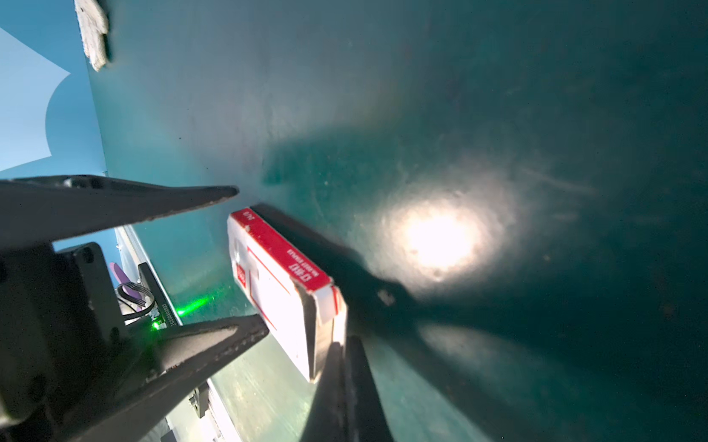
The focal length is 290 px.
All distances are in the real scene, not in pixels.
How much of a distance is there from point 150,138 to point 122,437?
0.215 metres

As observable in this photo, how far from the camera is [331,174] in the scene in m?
0.097

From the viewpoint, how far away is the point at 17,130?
1.244ft

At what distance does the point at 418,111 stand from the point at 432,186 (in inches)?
0.71

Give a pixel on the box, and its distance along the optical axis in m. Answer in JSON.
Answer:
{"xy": [277, 297], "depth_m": 0.110}

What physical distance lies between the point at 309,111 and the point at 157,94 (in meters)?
0.170

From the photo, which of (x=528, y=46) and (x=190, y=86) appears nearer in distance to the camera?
(x=528, y=46)

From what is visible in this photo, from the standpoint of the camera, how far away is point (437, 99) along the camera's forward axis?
6.6 cm

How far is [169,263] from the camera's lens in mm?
304

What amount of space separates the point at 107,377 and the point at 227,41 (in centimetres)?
13.6

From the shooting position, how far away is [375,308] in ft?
0.334

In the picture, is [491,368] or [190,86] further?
[190,86]

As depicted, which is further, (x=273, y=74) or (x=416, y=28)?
(x=273, y=74)

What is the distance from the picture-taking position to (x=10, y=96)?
354 millimetres

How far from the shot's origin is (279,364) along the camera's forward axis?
17.1 cm

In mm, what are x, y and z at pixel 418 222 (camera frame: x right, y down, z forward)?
(17, 0, 80)

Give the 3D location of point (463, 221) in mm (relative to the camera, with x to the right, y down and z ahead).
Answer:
(26, 0, 71)

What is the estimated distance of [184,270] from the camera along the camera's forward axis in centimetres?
26.8
